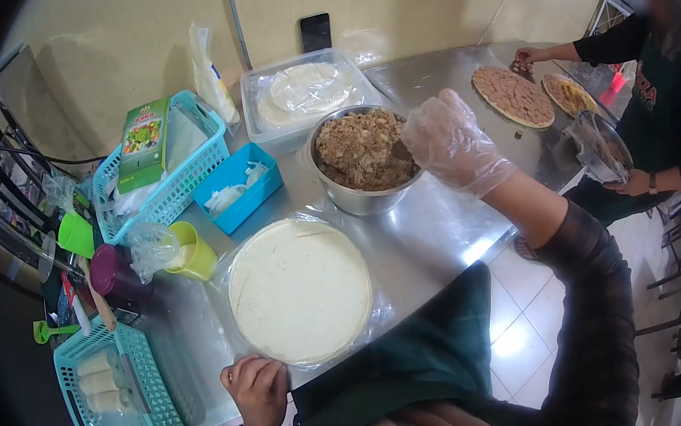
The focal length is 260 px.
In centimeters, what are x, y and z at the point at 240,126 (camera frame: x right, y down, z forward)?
(-22.8, -19.2, 54.1)

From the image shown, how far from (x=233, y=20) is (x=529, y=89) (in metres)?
0.846

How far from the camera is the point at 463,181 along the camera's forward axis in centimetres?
23.9

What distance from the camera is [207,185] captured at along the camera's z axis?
0.435 m

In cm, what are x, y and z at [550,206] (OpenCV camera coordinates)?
(20.3, -0.7, 19.7)

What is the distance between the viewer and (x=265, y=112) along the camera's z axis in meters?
0.506

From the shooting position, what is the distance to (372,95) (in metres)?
0.478

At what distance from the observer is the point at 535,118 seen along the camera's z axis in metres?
0.544

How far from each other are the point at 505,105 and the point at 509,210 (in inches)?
20.80

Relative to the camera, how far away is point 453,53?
30.38 inches

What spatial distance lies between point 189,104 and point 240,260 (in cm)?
34.8

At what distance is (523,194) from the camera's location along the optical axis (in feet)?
0.681

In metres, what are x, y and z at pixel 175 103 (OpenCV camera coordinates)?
(-0.370, -0.236, 0.460)

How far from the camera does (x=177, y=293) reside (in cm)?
37.3

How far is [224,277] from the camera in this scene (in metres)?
0.379
